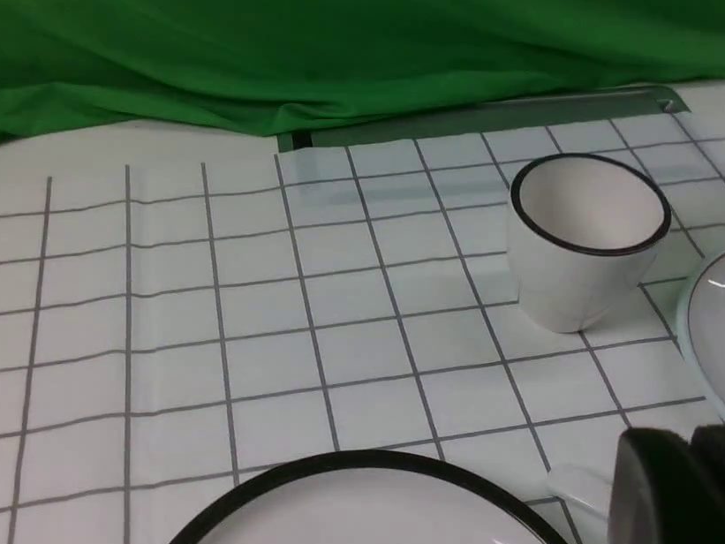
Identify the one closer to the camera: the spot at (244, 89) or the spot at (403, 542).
The spot at (403, 542).

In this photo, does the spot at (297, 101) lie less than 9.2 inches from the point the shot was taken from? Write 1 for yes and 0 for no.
0

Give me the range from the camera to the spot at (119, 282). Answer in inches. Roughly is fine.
18 inches.

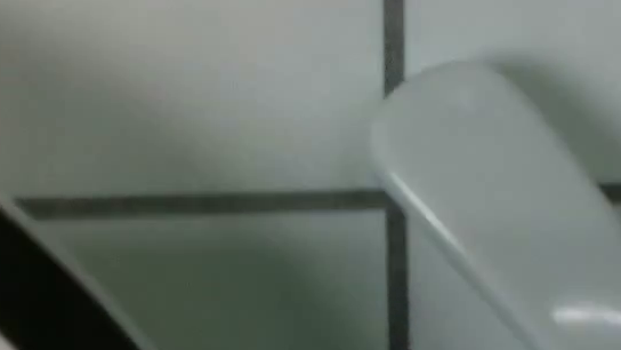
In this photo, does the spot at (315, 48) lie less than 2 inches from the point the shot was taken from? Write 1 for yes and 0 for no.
0

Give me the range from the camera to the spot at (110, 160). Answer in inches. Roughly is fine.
4 inches.

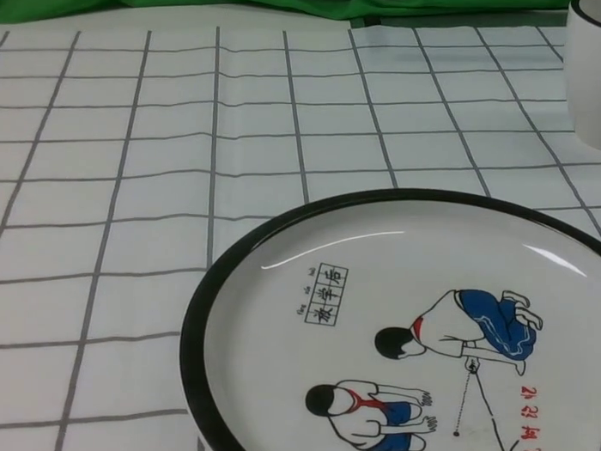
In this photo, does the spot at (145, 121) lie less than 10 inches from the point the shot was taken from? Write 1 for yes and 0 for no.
0

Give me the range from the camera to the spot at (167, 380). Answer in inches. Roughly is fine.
12 inches.

